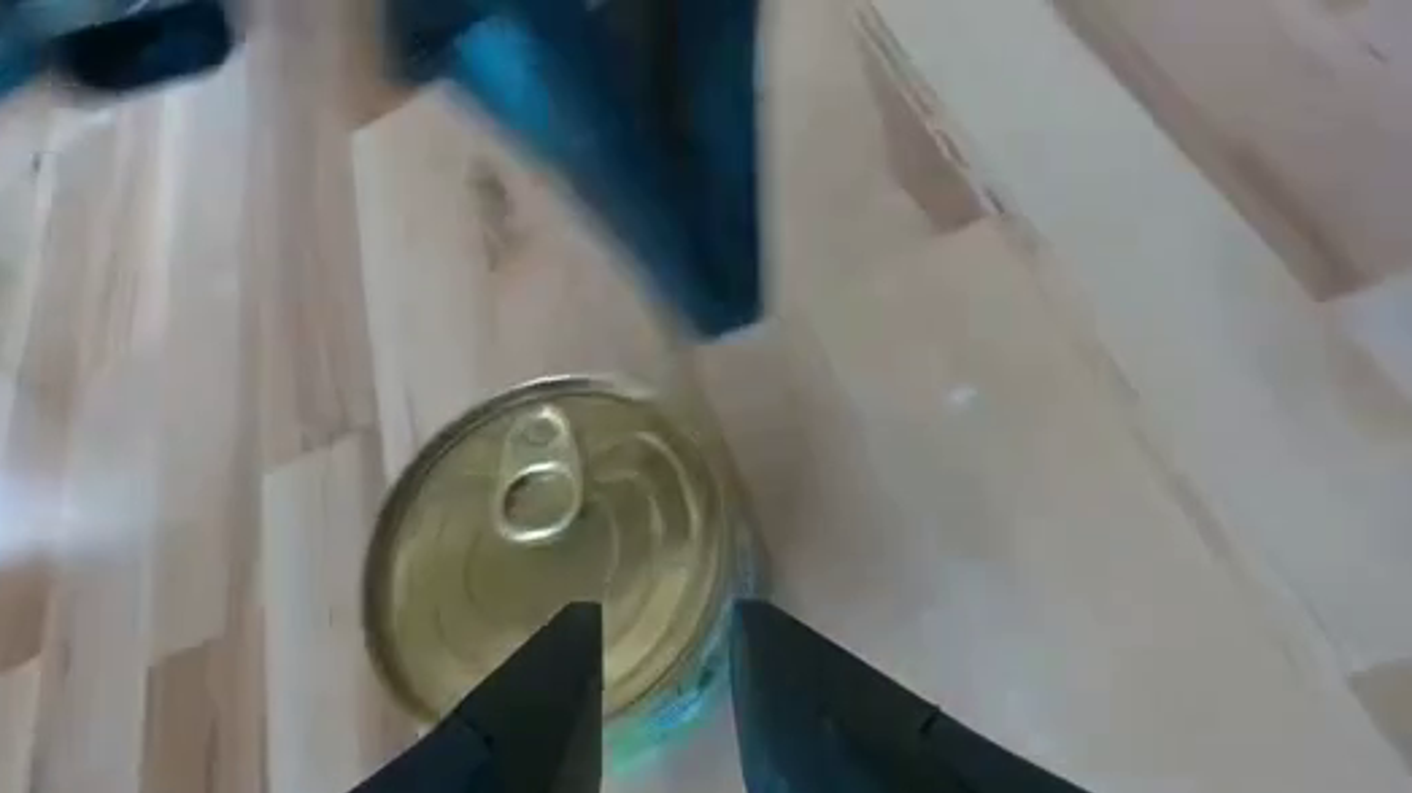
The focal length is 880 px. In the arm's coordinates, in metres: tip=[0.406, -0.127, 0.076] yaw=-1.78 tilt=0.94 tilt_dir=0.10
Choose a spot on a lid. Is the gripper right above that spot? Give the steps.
Lid: pixel (552, 511)
Spot straight below the gripper: (805, 778)
Offset right in the image: about -0.036 m
Offset up in the image: about 0.046 m
Image right, in the arm's axes = (cos(yaw), sin(yaw)) = (cos(-1.78), sin(-1.78)) = (-0.208, -0.978)
Image up, in the arm's axes = (-sin(yaw), cos(yaw)) = (0.978, -0.208)
Move = offset right * image right + offset up * image up = -0.036 * (-0.208, -0.978) + 0.046 * (0.978, -0.208) = (0.052, 0.026) m
Goal = tip + move = (0.406, -0.127) + (0.052, 0.026) = (0.458, -0.101) m
Distance to move = sqrt(0.052^2 + 0.026^2) = 0.058 m
Lined up (within 0.02 m)? 0.058 >= 0.02, so no
